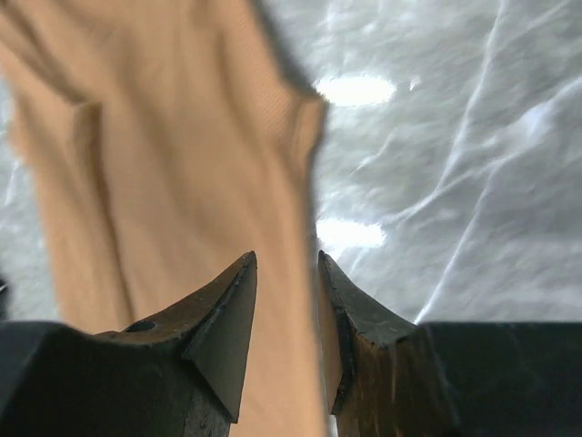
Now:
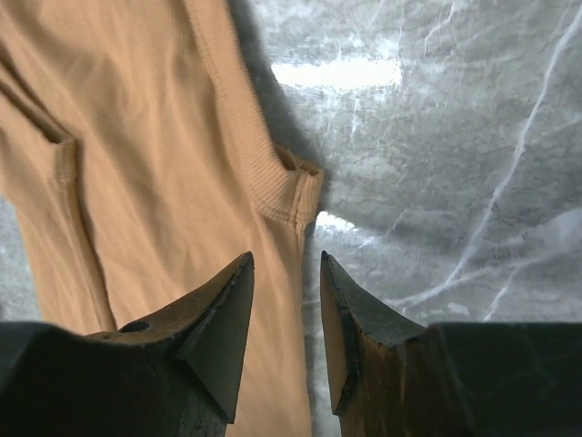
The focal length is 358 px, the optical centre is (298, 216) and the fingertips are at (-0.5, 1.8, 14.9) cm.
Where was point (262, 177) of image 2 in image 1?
[268, 108]
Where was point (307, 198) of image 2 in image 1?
[309, 124]
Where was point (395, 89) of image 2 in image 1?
[379, 19]
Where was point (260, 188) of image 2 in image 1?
[266, 118]
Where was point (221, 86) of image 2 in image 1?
[231, 32]
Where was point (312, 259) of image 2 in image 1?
[314, 188]
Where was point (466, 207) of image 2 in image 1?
[447, 117]
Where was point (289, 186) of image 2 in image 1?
[293, 110]
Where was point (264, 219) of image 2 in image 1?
[270, 149]
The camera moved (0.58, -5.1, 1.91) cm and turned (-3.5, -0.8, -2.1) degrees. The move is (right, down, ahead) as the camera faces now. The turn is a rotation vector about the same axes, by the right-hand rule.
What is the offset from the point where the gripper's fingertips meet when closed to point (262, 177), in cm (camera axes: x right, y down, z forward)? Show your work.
Match in image 1: (268, 108)
Lens distortion: small
Corrected for the turn = (268, 108) rotated by (3.5, 0.8, 2.1) degrees = (277, 83)
Disparity in y = 83 - 177 = -94 px
Pixels from centre = 83 - 216 = -133 px
Depth = (focal length × move down - pixels from centre × move ahead) / disparity = (358 × (-5.1) - (-133) × 1.91) / (-94) = (-1825.8 - (-254.03)) / (-94) = -1571.77 / (-94) = 16.7 cm
Right of the camera = (x - centre x) × depth / focal length = (262 - 298) × 16.7 / 358 = -1.7 cm
Down from the camera = (y - centre y) × depth / focal length = (177 - 216) × 16.7 / 358 = -1.8 cm
From the fingertips = (right, down, depth) - fingertips = (-1.7, -1.8, 16.7) - (-0.5, 1.8, 14.9) = (-1.2, -3.6, 1.8) cm
If I closed now, would that point be between the fingertips? no
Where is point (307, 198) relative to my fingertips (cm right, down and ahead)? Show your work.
Match in image 1: (309, 124)
Lens distortion: small
Corrected for the turn = (309, 124) rotated by (3.5, 0.8, 2.1) degrees = (318, 101)
Disparity in y = 101 - 198 = -97 px
Pixels from centre = 101 - 216 = -115 px
Depth = (focal length × move down - pixels from centre × move ahead) / disparity = (358 × (-5.1) - (-115) × 1.91) / (-97) = (-1825.8 - (-219.65)) / (-97) = -1606.15 / (-97) = 16.6 cm
Right of the camera = (x - centre x) × depth / focal length = (307 - 298) × 16.6 / 358 = 0.4 cm
Down from the camera = (y - centre y) × depth / focal length = (198 - 216) × 16.6 / 358 = -0.8 cm
From the fingertips = (right, down, depth) - fingertips = (0.4, -0.8, 16.6) - (-0.5, 1.8, 14.9) = (0.9, -2.6, 1.7) cm
If I closed now, would that point be between the fingertips? no
